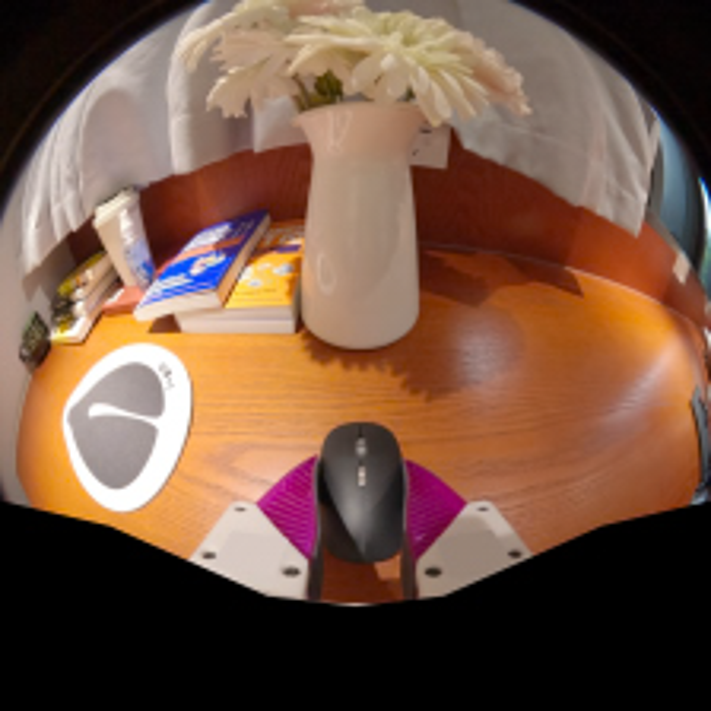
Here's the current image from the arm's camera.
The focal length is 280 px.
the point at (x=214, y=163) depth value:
31 cm
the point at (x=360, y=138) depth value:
14 cm
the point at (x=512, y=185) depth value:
33 cm
